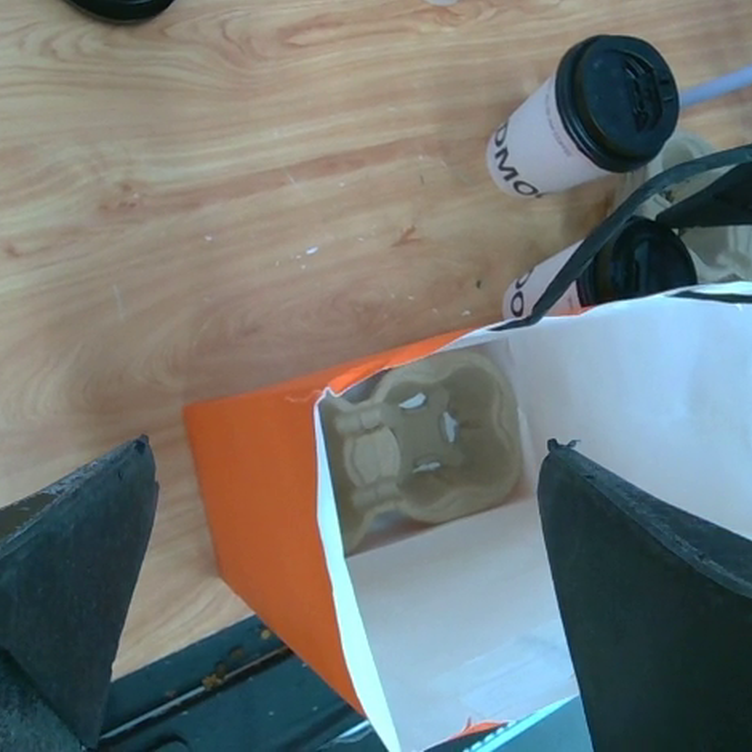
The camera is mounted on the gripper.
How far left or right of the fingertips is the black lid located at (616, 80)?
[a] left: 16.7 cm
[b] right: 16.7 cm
b
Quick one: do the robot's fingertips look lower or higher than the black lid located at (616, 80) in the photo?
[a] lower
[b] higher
a
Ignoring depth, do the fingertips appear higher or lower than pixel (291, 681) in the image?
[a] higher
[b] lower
a
